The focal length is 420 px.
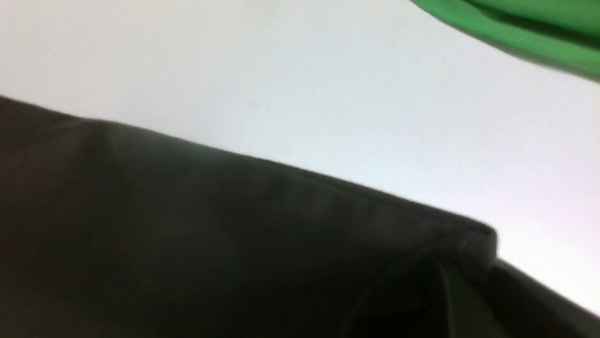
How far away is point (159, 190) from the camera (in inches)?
8.28

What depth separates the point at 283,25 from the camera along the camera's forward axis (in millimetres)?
240

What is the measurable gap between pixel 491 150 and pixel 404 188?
2.19 inches

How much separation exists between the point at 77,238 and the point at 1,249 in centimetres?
3.4

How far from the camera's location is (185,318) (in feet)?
0.655

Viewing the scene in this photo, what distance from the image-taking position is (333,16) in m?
0.244

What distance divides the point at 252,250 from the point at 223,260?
1.5 cm

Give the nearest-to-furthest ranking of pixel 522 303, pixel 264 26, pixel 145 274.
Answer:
1. pixel 522 303
2. pixel 145 274
3. pixel 264 26

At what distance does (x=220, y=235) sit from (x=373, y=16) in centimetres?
15.1

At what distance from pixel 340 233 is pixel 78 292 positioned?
0.126 meters

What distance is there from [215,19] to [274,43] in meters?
0.035

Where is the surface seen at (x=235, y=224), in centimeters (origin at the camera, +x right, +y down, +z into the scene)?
(-3.6, 2.3, 20.8)

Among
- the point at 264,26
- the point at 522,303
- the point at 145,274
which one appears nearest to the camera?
the point at 522,303

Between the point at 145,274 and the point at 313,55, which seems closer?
the point at 145,274

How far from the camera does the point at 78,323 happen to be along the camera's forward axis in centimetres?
19.6

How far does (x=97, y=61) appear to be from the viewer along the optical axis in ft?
0.739

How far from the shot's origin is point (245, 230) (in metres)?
0.208

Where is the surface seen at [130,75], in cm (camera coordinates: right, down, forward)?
(-9.4, -5.4, 22.6)

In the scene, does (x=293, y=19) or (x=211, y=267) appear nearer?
(x=211, y=267)

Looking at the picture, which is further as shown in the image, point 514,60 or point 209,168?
point 514,60

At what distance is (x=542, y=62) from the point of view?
0.832ft

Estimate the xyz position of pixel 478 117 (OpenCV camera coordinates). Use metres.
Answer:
(0.097, -0.034, 0.243)

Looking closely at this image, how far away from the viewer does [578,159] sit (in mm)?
246
